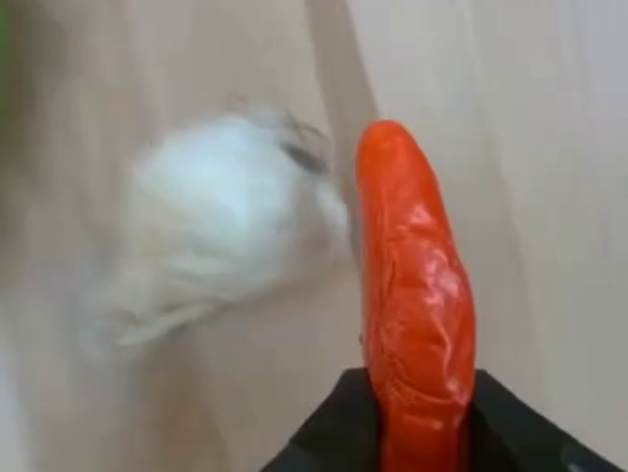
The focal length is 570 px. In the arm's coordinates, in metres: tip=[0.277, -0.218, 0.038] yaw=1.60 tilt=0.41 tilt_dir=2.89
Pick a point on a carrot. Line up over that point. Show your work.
Carrot: at (416, 349)
Spot straight below the gripper: (418, 400)
Gap right in the picture ≈ -0.006 m
Gap up in the picture ≈ 0.011 m
Picture right, in the arm's axes = (cos(yaw), sin(yaw)) = (cos(1.60), sin(1.60)) = (-0.029, 1.000)
Picture up, in the arm's axes = (-sin(yaw), cos(yaw)) = (-1.000, -0.029)
Move = gap right × picture right + gap up × picture up = -0.006 × (-0.029, 1.000) + 0.011 × (-1.000, -0.029) = (-0.011, -0.006) m
Target = tip + move = (0.277, -0.218) + (-0.011, -0.006) = (0.266, -0.224) m
Distance to move = √((-0.011)² + (-0.006)²) = 0.013 m
Lined up already (within 0.02 m)? 0.013 < 0.02, so yes
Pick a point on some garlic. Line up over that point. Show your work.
Garlic: at (220, 226)
Spot straight below the gripper: (418, 400)
Gap right in the picture ≈ -0.038 m
Gap up in the picture ≈ 0.033 m
Picture right, in the arm's axes = (cos(yaw), sin(yaw)) = (cos(1.60), sin(1.60)) = (-0.029, 1.000)
Picture up, in the arm's axes = (-sin(yaw), cos(yaw)) = (-1.000, -0.029)
Move = gap right × picture right + gap up × picture up = -0.038 × (-0.029, 1.000) + 0.033 × (-1.000, -0.029) = (-0.032, -0.039) m
Target = tip + move = (0.277, -0.218) + (-0.032, -0.039) = (0.245, -0.257) m
Distance to move = √((-0.032)² + (-0.039)²) = 0.050 m
Lined up already (within 0.02 m)? 0.050 ≥ 0.02, so no
